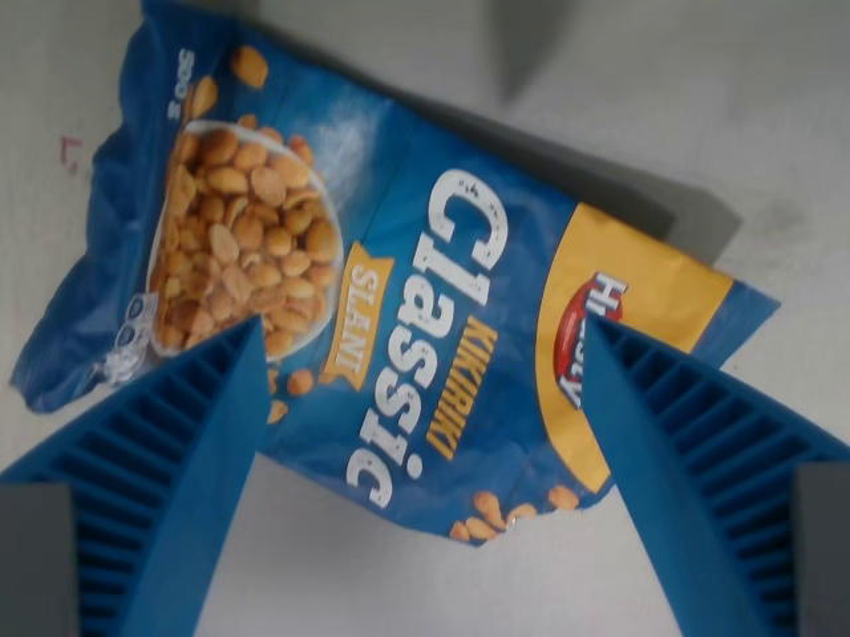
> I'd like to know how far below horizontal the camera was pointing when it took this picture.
approximately 69 deg
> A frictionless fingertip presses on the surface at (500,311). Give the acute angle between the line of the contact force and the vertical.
approximately 11 deg
